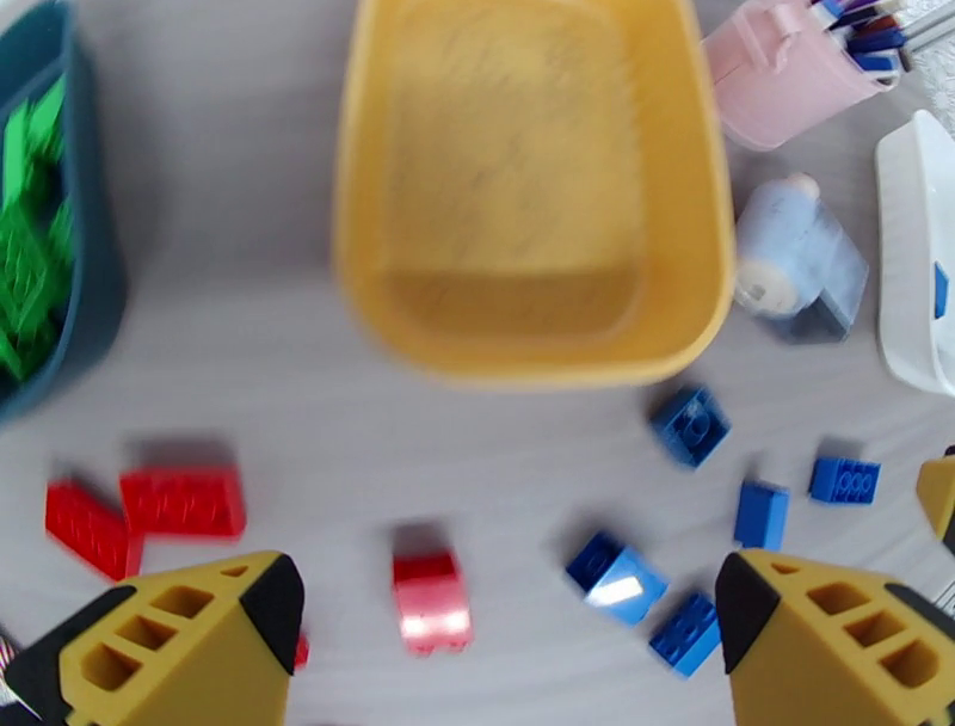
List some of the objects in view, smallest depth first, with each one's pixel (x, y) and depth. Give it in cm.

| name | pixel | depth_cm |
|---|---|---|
| red toy brick | [191, 502] | 18.8 |
| red toy brick | [430, 594] | 20.0 |
| pink cup | [777, 74] | 20.6 |
| blue toy brick | [615, 579] | 22.0 |
| blue toy brick | [688, 639] | 23.4 |
| yellow plastic bin | [529, 191] | 24.4 |
| blue toy brick | [762, 506] | 24.9 |
| blue toy brick | [691, 425] | 25.0 |
| blue toy brick | [835, 480] | 26.7 |

